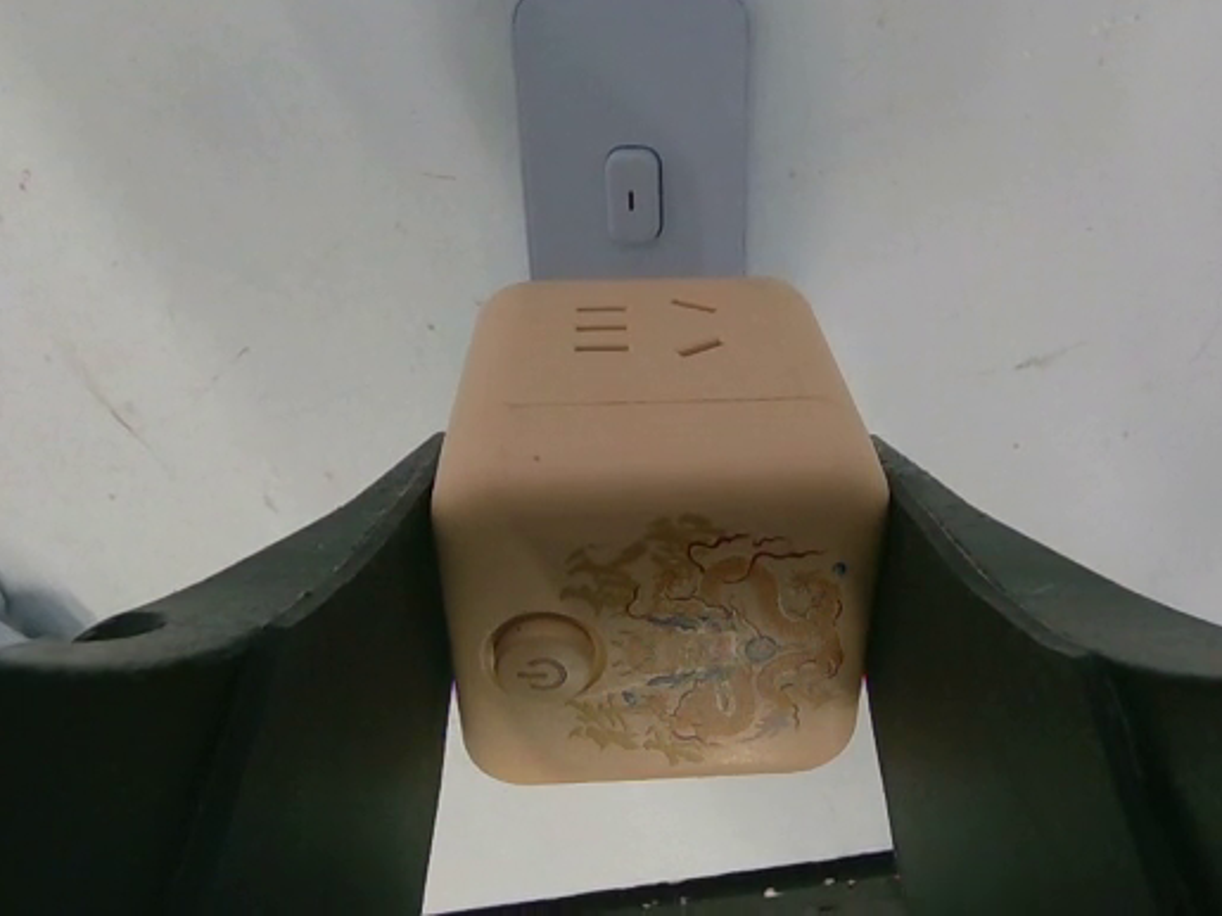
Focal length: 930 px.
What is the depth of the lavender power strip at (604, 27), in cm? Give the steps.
Real size ≈ 4.9 cm
Endpoints: (511, 27), (750, 27)
Apparent size = 750 - 511 = 239 px
Depth = focal length * real size / apparent size = 930 * 4.9 / 239 = 19.1 cm
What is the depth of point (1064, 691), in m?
0.067
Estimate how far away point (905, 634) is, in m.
0.114
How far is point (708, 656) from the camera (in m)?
0.118
